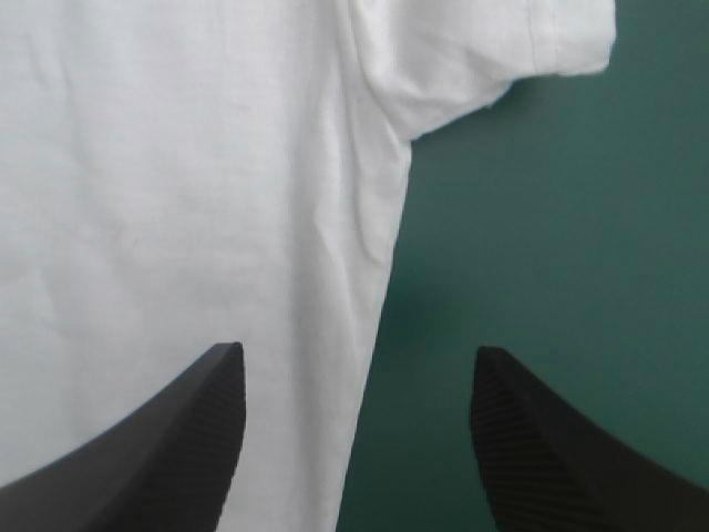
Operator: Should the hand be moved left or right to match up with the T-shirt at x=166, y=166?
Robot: I'd say left.
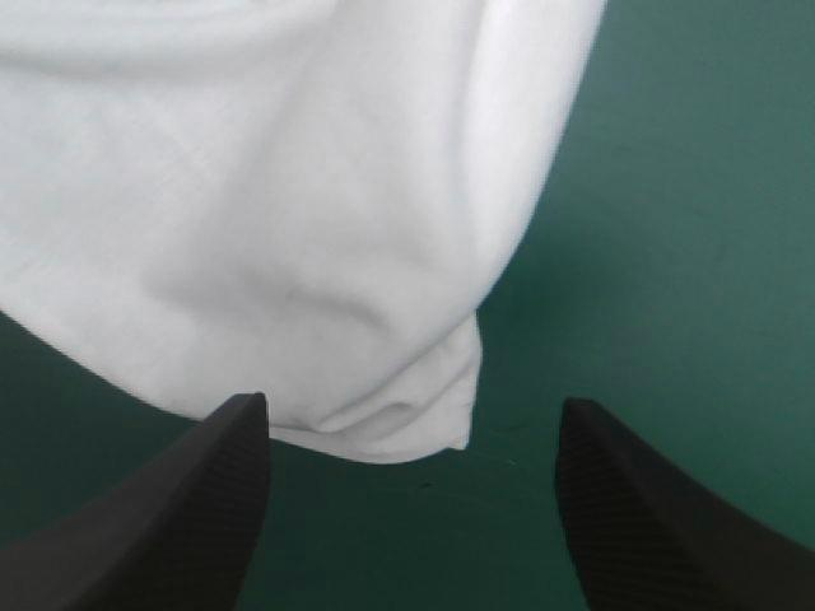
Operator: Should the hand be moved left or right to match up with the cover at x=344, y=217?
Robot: I'd say left.
